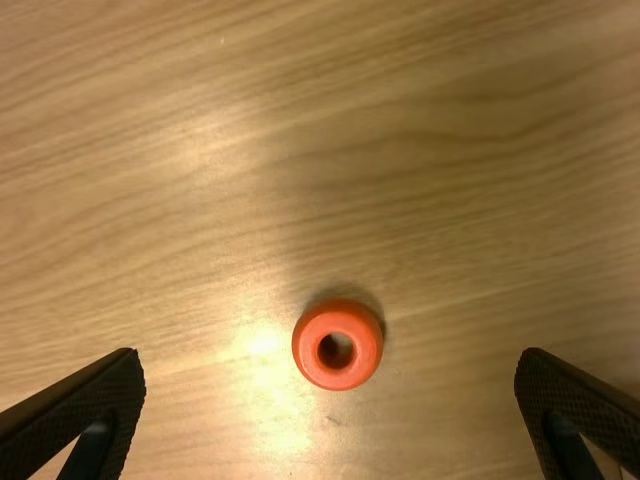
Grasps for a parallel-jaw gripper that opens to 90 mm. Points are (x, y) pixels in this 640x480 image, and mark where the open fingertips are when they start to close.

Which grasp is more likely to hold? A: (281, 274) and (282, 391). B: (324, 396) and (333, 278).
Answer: B

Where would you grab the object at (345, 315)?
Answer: [[275, 331], [401, 346]]

